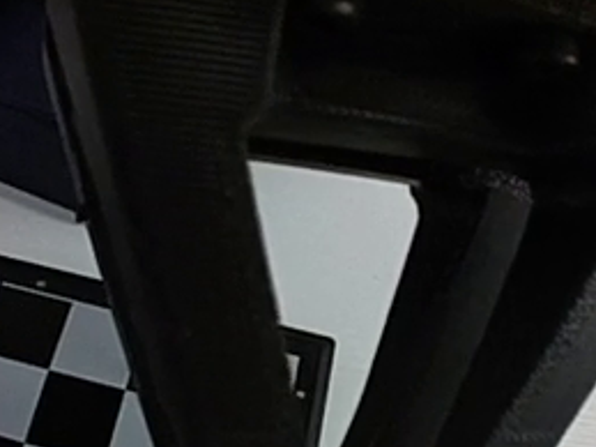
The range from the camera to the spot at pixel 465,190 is 10 centimeters.
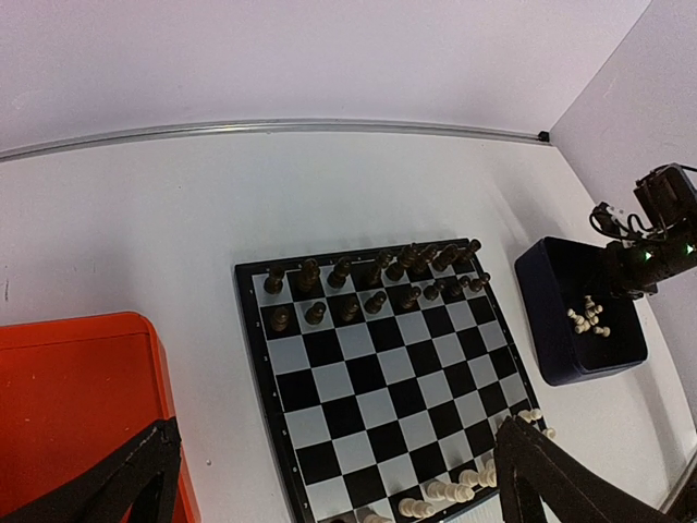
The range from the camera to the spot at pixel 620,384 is 41 centimeters.
